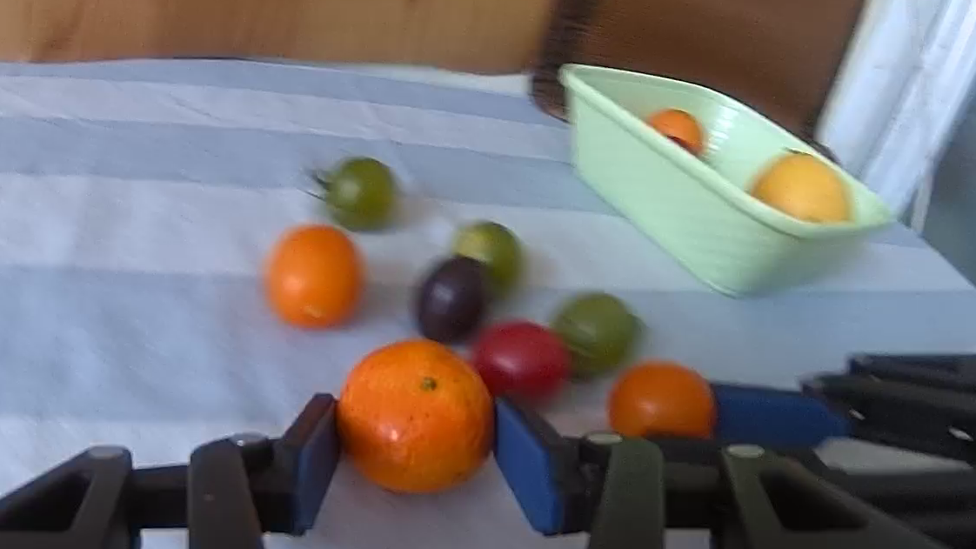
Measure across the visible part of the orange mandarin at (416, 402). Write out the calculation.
True size ≈ 3.6 cm
Opposite edges: (416, 338), (416, 493)
Apparent size = 493 - 338 = 155 px
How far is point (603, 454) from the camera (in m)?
0.104
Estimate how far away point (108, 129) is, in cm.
27.6
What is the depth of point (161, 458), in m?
0.148
